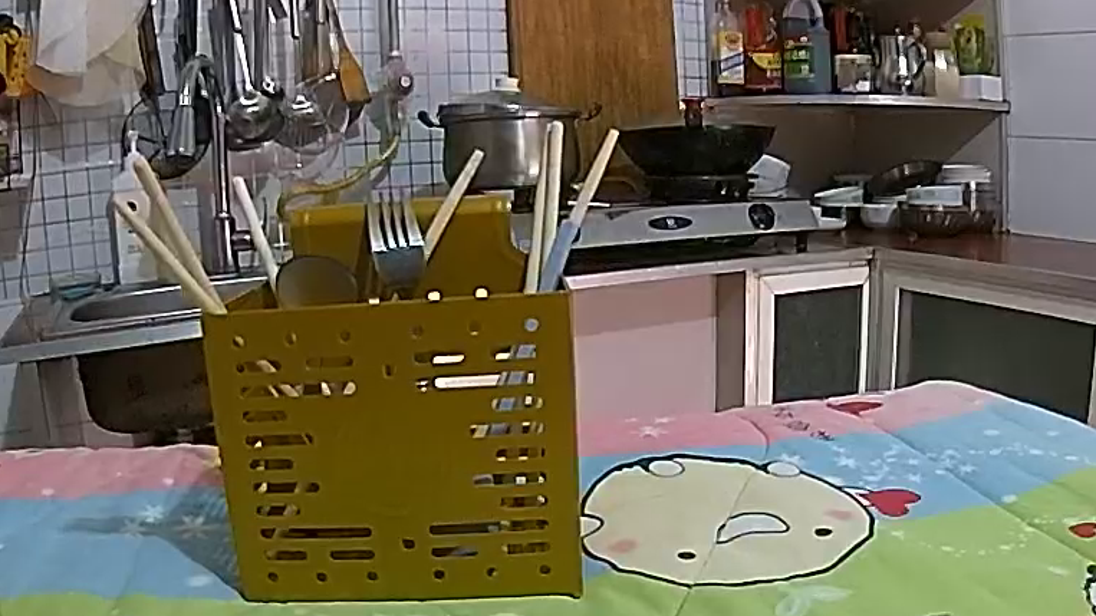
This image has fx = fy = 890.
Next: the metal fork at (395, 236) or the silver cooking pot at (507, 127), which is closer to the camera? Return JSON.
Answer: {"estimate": "metal fork"}
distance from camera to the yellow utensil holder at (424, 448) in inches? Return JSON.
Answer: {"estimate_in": 14.0}
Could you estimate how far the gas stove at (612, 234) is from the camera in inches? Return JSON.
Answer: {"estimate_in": 56.5}
